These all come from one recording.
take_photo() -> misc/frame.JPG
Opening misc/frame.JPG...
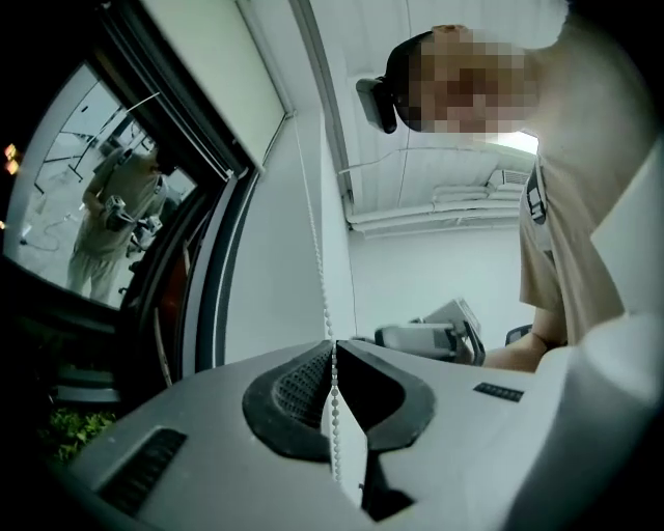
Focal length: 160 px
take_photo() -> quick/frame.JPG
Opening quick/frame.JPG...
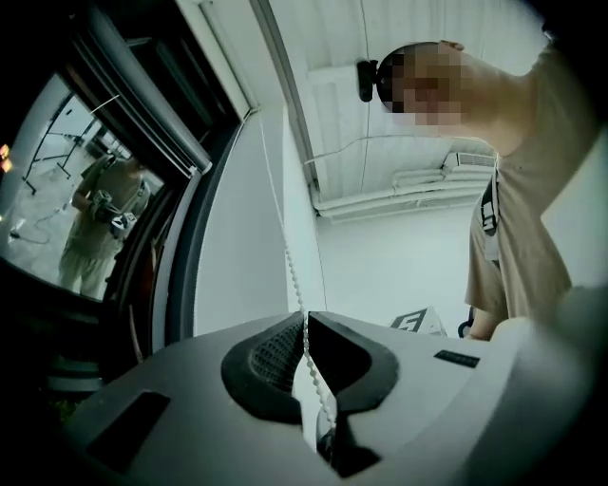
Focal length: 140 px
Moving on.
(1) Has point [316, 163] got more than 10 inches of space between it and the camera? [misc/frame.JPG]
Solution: Yep
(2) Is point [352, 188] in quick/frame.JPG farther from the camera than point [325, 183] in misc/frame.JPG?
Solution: Yep
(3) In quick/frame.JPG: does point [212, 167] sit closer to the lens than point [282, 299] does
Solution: Nope
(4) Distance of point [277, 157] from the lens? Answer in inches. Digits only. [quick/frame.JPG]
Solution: 16.0
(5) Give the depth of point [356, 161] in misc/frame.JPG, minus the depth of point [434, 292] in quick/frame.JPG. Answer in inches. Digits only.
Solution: -7.7
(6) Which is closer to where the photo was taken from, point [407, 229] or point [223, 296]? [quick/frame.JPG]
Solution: point [223, 296]
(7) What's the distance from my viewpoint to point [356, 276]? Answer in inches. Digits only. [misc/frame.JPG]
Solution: 74.0
